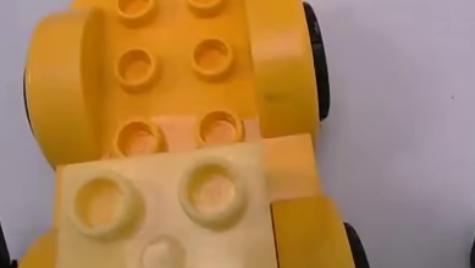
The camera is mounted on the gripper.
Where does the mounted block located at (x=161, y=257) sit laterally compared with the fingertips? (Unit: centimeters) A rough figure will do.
The lateral move that lines the hand up with the mounted block located at (x=161, y=257) is 1 cm to the left.
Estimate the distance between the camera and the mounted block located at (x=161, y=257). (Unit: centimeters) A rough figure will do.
From the look of it, the mounted block located at (x=161, y=257) is 7 cm from the camera.
